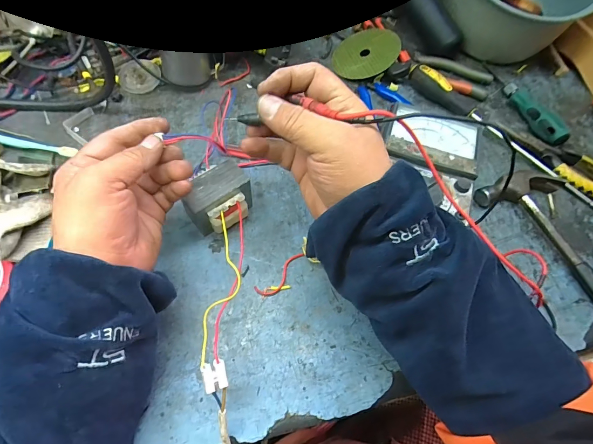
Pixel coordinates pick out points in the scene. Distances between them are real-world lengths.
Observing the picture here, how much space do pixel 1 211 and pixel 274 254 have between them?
11.14 inches

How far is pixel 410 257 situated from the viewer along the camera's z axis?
0.227 m

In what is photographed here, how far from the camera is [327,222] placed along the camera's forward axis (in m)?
0.237

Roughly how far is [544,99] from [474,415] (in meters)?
0.496

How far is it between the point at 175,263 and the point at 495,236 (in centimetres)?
36.6

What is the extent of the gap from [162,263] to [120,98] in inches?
10.32

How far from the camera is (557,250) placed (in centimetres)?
38.2

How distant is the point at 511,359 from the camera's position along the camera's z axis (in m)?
0.234

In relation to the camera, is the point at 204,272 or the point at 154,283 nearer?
the point at 154,283

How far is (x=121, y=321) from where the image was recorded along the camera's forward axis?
0.229m

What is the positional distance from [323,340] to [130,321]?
0.176 meters

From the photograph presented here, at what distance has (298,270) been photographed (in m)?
0.359

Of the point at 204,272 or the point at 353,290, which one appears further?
the point at 204,272

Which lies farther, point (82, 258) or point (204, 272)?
point (204, 272)

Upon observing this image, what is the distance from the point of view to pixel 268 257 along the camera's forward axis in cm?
36.6

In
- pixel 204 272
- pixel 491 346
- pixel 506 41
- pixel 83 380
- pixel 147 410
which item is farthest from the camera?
pixel 506 41

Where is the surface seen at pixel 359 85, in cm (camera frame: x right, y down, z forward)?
(9.4, -20.5, 50.5)

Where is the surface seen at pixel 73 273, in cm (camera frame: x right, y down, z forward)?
(-14.4, 3.3, 21.4)

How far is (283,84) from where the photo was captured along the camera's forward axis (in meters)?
0.249

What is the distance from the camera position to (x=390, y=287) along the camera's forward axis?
233 mm

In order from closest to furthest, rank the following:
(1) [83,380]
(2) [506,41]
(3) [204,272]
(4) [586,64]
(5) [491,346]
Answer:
1. (1) [83,380]
2. (5) [491,346]
3. (3) [204,272]
4. (2) [506,41]
5. (4) [586,64]

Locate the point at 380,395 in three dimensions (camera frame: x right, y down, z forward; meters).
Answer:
(0.076, 0.158, 0.304)

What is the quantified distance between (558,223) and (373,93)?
296mm
